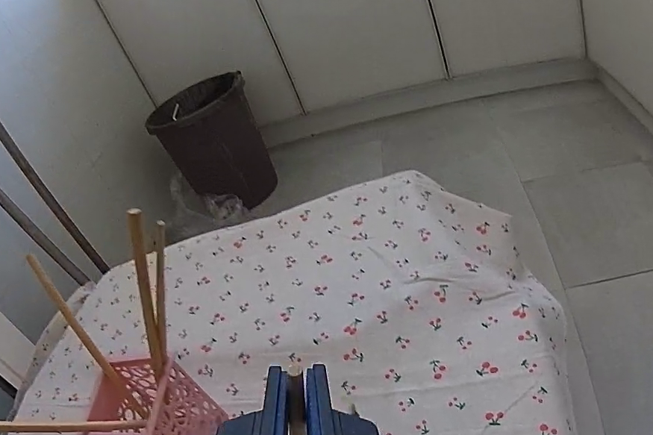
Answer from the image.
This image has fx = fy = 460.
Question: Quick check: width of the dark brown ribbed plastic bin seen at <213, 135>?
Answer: 222 mm.

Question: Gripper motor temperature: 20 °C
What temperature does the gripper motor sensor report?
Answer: 20 °C

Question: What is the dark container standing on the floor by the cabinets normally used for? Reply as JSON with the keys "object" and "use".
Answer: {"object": "trash bin", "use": "holding rubbish"}

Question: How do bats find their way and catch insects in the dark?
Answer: Many bats use echolocation, making high-pitched calls and listening for the echoes.

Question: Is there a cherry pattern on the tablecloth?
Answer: Yes, there is.

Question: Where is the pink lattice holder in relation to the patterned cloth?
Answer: The pink lattice holder is on the patterned cloth.

